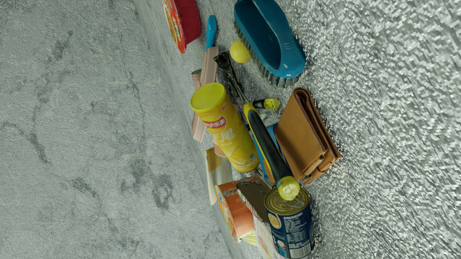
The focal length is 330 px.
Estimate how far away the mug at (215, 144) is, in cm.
81.3
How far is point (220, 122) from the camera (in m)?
0.638
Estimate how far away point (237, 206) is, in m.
0.770
